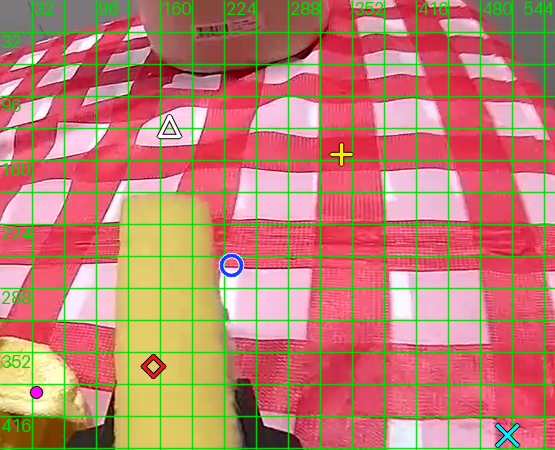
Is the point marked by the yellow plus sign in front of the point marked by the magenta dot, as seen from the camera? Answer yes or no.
No.
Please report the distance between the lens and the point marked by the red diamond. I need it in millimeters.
84
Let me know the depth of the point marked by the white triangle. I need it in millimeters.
256
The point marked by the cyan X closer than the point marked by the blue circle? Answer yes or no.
Yes.
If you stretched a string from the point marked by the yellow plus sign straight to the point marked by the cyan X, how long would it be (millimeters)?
142
